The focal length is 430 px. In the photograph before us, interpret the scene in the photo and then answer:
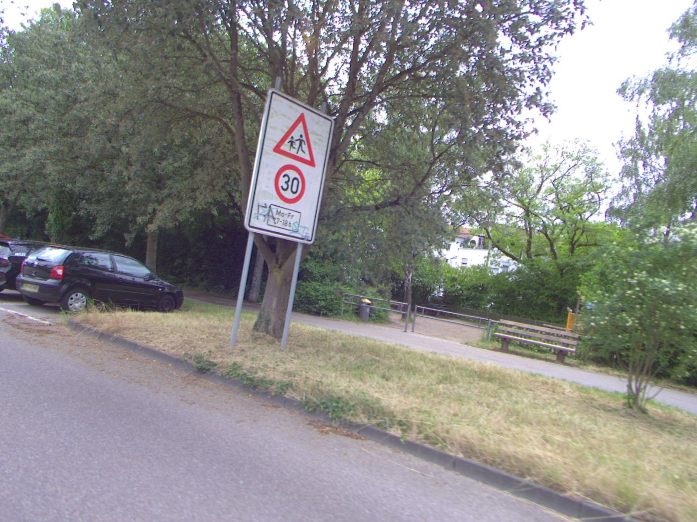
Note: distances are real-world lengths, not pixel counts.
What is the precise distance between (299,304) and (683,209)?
1274 centimetres

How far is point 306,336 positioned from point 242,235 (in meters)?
11.3

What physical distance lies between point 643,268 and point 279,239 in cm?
530

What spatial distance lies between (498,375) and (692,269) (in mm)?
3427

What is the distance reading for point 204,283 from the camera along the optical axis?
20.1m

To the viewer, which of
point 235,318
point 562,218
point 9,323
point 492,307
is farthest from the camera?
point 492,307

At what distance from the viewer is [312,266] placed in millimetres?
17002

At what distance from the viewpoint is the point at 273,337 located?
7.61 meters

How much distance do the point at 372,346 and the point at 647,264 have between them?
514cm

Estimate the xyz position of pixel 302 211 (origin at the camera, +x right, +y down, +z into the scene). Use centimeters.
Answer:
(-73, -74, 672)

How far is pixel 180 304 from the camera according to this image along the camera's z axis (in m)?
12.1

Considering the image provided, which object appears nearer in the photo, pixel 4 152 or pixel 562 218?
pixel 4 152

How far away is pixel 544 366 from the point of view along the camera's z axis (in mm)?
10978

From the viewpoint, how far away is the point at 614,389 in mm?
8842

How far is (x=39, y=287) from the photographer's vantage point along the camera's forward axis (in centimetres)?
904

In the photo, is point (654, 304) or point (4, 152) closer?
point (654, 304)

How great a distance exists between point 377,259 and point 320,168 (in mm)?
2236

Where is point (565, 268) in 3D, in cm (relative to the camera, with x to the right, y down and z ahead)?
(1365, 48, 2707)

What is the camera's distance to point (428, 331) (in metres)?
18.3

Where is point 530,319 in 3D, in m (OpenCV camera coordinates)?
(12.31, 3.80, 29.09)

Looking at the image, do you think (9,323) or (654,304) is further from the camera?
(9,323)

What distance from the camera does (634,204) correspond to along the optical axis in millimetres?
24896

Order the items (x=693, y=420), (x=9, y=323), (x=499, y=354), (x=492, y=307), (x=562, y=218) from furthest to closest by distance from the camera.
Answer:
(x=492, y=307)
(x=562, y=218)
(x=499, y=354)
(x=9, y=323)
(x=693, y=420)
